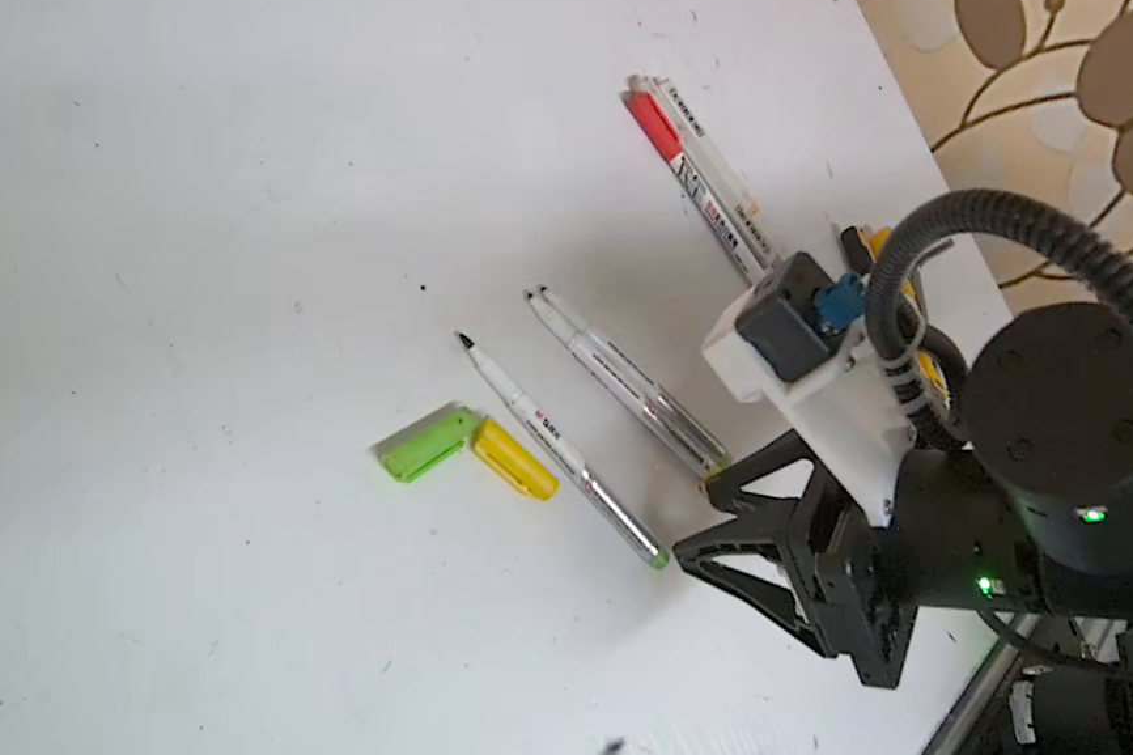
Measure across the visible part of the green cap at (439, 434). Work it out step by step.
Physical span ≈ 4.0 cm
Edge pixels: (385, 467), (475, 413)
Apparent span = √((475 − 385)² + (467 − 413)²) = 105 px
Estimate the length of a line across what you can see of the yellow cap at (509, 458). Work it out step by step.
Physical span ≈ 4.2 cm
Edge pixels: (479, 428), (549, 499)
Apparent span = √((549 − 479)² + (499 − 428)²) = 100 px
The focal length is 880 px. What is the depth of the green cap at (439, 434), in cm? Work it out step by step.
Depth = focal length × physical span / apparent span = 880 × 4.0 / 105 = 33.5 cm
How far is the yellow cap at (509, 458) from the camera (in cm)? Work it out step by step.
Depth = focal length × physical span / apparent span = 880 × 4.2 / 100 = 37.0 cm
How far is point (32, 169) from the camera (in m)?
0.298
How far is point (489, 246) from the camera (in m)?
0.413
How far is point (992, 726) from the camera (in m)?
0.516
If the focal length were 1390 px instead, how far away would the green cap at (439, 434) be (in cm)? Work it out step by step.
Depth = focal length × physical span / apparent span = 1390 × 4.0 / 105 = 53.0 cm
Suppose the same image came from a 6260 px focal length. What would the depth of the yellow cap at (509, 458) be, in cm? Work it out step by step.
Depth = focal length × physical span / apparent span = 6260 × 4.2 / 100 = 262.9 cm
